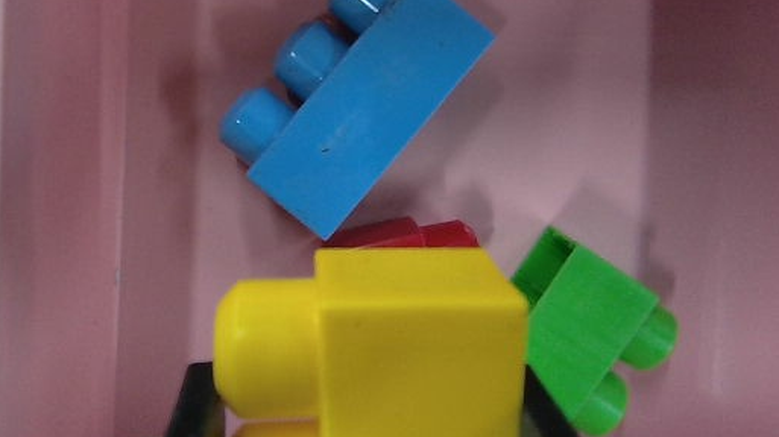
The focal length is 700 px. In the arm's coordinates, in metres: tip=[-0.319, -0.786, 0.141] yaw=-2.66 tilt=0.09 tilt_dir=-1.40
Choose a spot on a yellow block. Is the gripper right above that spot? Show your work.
Yellow block: at (401, 364)
Where the gripper would land: (368, 391)
Error right in the picture ≈ 0.003 m
Error up in the picture ≈ 0.019 m
Picture right, in the arm's axes = (cos(yaw), sin(yaw)) = (cos(-2.66), sin(-2.66)) = (-0.886, -0.463)
Picture up, in the arm's axes = (-sin(yaw), cos(yaw)) = (0.463, -0.886)
Move = error right * picture right + error up * picture up = 0.003 * (-0.886, -0.463) + 0.019 * (0.463, -0.886) = (0.006, -0.018) m
Target = tip + move = (-0.319, -0.786) + (0.006, -0.018) = (-0.313, -0.804) m
Length of the move = sqrt(0.006^2 + (-0.018)^2) = 0.019 m
Lined up (within 0.02 m)? 0.019 < 0.02, so yes
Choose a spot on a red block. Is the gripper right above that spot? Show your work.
Red block: at (410, 234)
Where the gripper would land: (368, 391)
Error right in the picture ≈ 0.025 m
Error up in the picture ≈ 0.018 m
Picture right, in the arm's axes = (cos(yaw), sin(yaw)) = (cos(-2.66), sin(-2.66)) = (-0.886, -0.463)
Picture up, in the arm's axes = (-sin(yaw), cos(yaw)) = (0.463, -0.886)
Move = error right * picture right + error up * picture up = 0.025 * (-0.886, -0.463) + 0.018 * (0.463, -0.886) = (-0.014, -0.028) m
Target = tip + move = (-0.319, -0.786) + (-0.014, -0.028) = (-0.333, -0.814) m
Length of the move = sqrt((-0.014)^2 + (-0.028)^2) = 0.031 m
Lined up (within 0.02 m)? 0.031 >= 0.02, so no
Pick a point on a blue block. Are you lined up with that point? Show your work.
Blue block: at (372, 116)
Where the gripper would land: (368, 391)
Error right in the picture ≈ 0.011 m
Error up in the picture ≈ 0.062 m
Picture right, in the arm's axes = (cos(yaw), sin(yaw)) = (cos(-2.66), sin(-2.66)) = (-0.886, -0.463)
Picture up, in the arm's axes = (-sin(yaw), cos(yaw)) = (0.463, -0.886)
Move = error right * picture right + error up * picture up = 0.011 * (-0.886, -0.463) + 0.062 * (0.463, -0.886) = (0.019, -0.060) m
Target = tip + move = (-0.319, -0.786) + (0.019, -0.060) = (-0.300, -0.846) m
Length of the move = sqrt(0.019^2 + (-0.060)^2) = 0.063 m
Lined up (within 0.02 m)? 0.063 >= 0.02, so no
